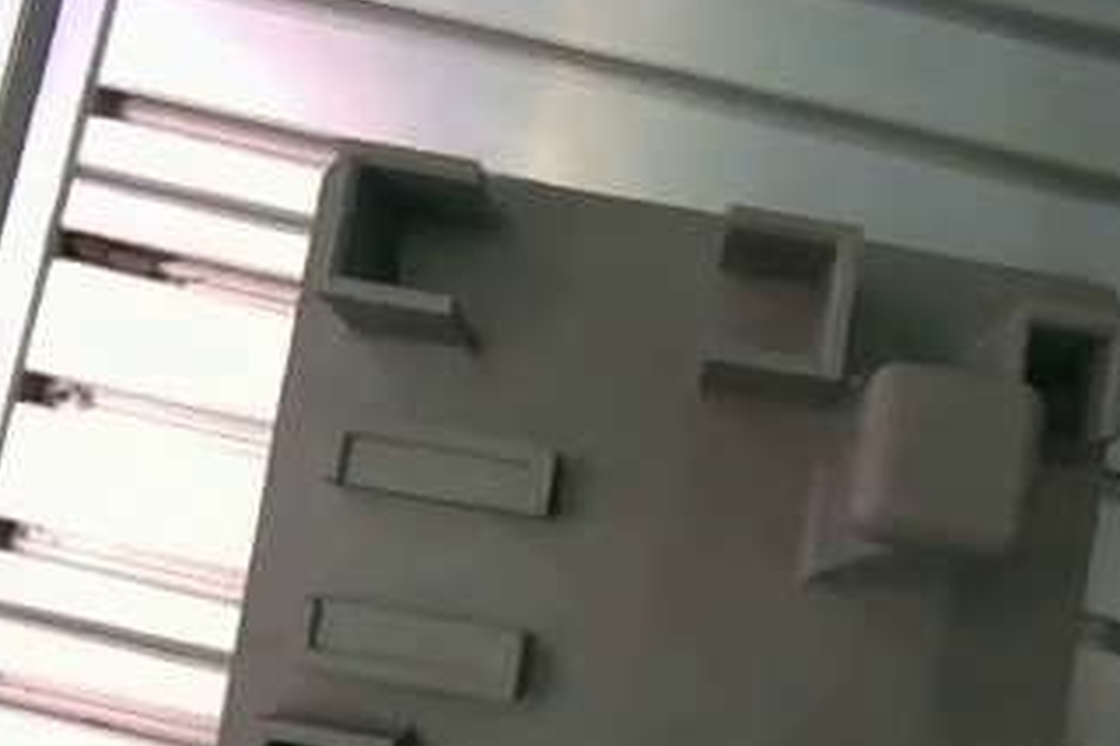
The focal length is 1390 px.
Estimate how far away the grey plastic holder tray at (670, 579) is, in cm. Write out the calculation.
Physical span ≈ 21.4 cm
Edges: (261, 529), (1070, 676)
Span in the image = √((1070 − 261)² + (676 − 529)²) = 822 px
Distance from the camera = focal length × physical span / span in the image = 1390 × 21.4 / 822 = 36.2 cm
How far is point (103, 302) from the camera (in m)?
0.37
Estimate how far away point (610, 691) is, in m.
0.36
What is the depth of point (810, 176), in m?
0.37
